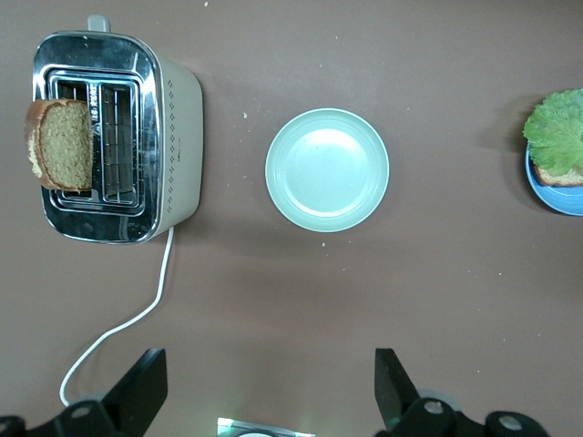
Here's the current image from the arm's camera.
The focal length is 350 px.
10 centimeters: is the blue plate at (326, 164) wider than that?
Yes.
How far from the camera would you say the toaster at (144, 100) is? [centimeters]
Approx. 40.6 centimeters.
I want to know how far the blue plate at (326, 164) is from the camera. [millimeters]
Approx. 586 millimeters.
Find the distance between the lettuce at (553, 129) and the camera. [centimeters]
Approx. 51.6 centimeters.
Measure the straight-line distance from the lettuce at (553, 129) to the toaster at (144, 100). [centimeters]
Approx. 56.7 centimeters.
